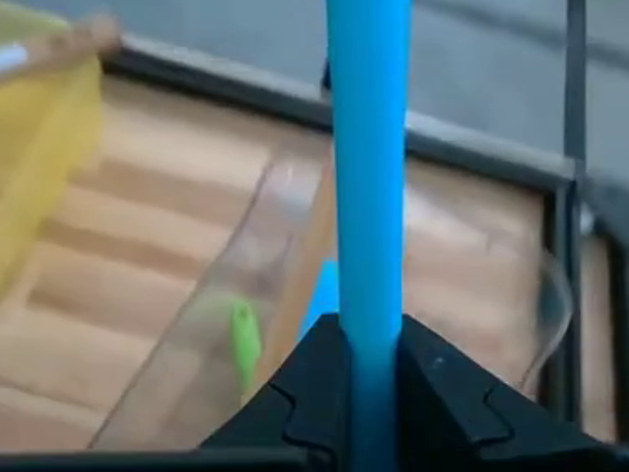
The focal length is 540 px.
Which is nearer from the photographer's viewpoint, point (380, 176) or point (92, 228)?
point (380, 176)

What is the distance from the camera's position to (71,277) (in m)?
0.345

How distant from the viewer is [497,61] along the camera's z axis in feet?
6.056

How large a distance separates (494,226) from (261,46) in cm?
141.5

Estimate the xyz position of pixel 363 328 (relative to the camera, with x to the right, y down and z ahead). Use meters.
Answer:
(0.008, 0.014, 0.084)

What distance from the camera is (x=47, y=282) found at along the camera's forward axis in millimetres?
341

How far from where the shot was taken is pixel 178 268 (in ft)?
1.179

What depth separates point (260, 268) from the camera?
14.53 inches

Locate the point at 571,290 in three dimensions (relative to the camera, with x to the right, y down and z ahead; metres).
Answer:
(0.187, 0.040, 0.392)

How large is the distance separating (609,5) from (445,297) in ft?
7.141

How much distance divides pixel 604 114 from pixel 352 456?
2.011 metres

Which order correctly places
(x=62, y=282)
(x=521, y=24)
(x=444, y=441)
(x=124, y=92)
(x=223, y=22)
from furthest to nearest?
1. (x=521, y=24)
2. (x=223, y=22)
3. (x=124, y=92)
4. (x=62, y=282)
5. (x=444, y=441)

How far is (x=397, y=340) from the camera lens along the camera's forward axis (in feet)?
0.291

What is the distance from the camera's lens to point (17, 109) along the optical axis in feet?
1.263

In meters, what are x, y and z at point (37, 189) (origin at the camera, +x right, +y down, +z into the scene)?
(-0.167, -0.028, 0.328)

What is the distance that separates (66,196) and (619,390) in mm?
398

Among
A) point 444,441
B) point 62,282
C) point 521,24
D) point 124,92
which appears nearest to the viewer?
point 444,441

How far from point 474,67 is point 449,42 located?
125 mm

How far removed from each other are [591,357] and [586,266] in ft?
0.226

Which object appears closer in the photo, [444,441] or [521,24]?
[444,441]

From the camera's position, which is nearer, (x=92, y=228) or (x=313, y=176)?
(x=92, y=228)

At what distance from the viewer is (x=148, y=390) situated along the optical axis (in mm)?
323

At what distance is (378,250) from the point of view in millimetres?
80
